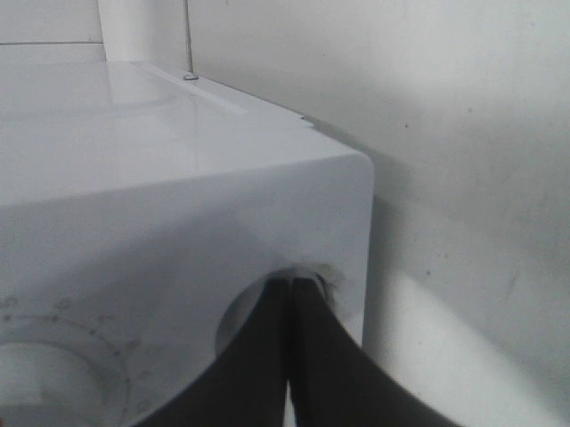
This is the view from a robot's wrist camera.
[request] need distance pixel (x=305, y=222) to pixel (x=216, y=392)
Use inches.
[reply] 2.1
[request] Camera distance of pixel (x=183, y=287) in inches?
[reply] 4.0
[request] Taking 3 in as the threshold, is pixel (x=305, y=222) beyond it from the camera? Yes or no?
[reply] Yes
